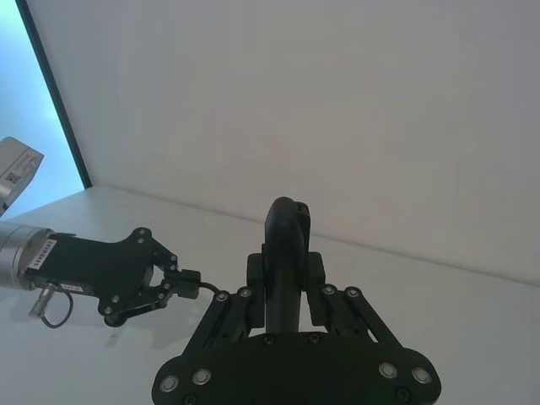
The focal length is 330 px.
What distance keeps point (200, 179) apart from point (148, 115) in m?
0.17

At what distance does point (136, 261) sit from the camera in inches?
11.78

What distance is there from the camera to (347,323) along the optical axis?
133 millimetres

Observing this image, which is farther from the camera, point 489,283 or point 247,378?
point 489,283

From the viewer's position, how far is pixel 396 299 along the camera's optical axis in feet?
1.45

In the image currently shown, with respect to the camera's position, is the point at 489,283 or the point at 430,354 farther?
the point at 489,283

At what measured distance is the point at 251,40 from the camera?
51.0 centimetres

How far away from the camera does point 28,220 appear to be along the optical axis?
0.75 m

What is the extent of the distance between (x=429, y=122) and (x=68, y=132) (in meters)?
0.87

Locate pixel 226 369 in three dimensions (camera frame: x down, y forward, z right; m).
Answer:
(0.052, 0.101, -0.014)

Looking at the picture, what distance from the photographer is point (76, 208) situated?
0.78m

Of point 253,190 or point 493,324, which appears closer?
point 493,324

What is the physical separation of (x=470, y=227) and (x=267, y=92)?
367 mm

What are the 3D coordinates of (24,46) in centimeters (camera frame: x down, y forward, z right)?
(-35.6, 75.0, -56.3)

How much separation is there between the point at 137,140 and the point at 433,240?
0.65 metres

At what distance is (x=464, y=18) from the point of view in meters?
0.37

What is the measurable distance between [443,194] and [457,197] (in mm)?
18

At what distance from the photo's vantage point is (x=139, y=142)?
0.77m

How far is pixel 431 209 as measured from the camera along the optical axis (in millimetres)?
489

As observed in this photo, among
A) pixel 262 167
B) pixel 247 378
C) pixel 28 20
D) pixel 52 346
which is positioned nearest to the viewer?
pixel 247 378

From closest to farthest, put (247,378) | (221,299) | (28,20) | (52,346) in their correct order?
(247,378), (221,299), (52,346), (28,20)

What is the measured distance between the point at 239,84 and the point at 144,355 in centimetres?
42.8

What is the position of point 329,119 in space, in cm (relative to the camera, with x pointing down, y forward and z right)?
(-12.7, 50.5, 8.8)
